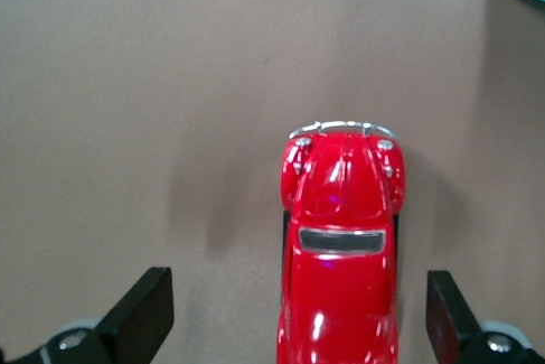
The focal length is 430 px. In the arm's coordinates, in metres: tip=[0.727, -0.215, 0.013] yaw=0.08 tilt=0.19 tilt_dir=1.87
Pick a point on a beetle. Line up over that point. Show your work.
Beetle: pixel (340, 262)
Spot straight below the gripper: (303, 280)
Gap right in the picture ≈ 0.014 m
Gap up in the picture ≈ 0.010 m
Picture right, in the arm's axes = (cos(yaw), sin(yaw)) = (cos(0.08), sin(0.08)) = (0.997, 0.080)
Picture up, in the arm's axes = (-sin(yaw), cos(yaw)) = (-0.080, 0.997)
Move = gap right × picture right + gap up × picture up = 0.014 × (0.997, 0.080) + 0.010 × (-0.080, 0.997) = (0.013, 0.011) m
Target = tip + move = (0.727, -0.215) + (0.013, 0.011) = (0.740, -0.204) m
Distance to move = √(0.013² + 0.011²) = 0.017 m
Lined up already (within 0.02 m)? 0.017 < 0.02, so yes
